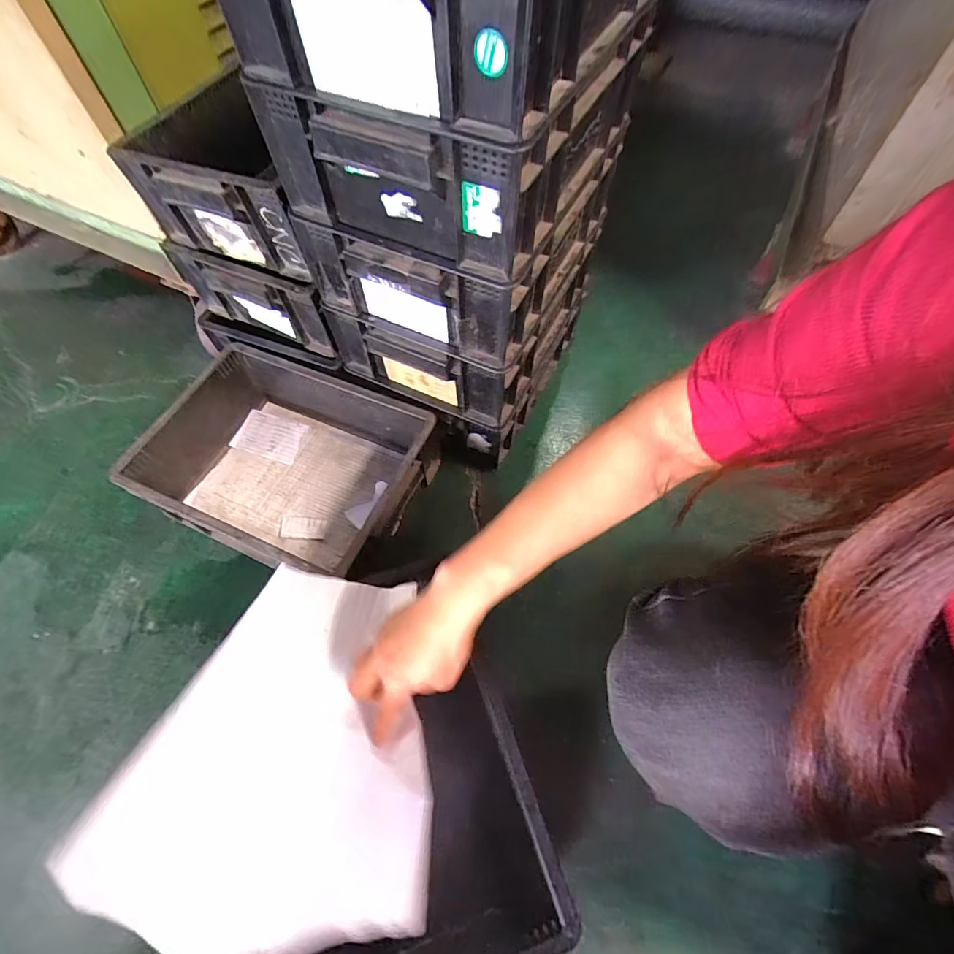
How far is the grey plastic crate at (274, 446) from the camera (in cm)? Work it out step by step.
Opposite edges: (164, 411), (400, 521)
Real span ≈ 35.6 cm
Apparent span = √((400 - 164)² + (521 - 411)²) = 260 px
Focal length ≈ 470 px
Depth = focal length × real span / apparent span = 470 × 35.6 / 260 = 64.4 cm
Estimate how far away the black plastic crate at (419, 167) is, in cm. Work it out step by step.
Opposite edges: (246, 94), (639, 61)
Real span ≈ 45.5 cm
Apparent span = √((639 - 246)² + (94 - 61)²) = 394 px
Depth = focal length × real span / apparent span = 470 × 45.5 / 394 = 54.3 cm
